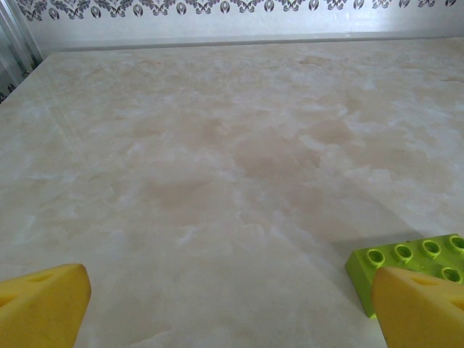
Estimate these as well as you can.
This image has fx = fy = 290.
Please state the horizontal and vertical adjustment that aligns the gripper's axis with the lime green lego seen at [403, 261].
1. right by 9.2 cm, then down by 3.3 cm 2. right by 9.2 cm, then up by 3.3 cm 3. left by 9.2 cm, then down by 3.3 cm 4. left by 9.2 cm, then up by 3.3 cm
1.
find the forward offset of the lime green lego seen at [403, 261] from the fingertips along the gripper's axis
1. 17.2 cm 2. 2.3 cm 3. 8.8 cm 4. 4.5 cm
4.
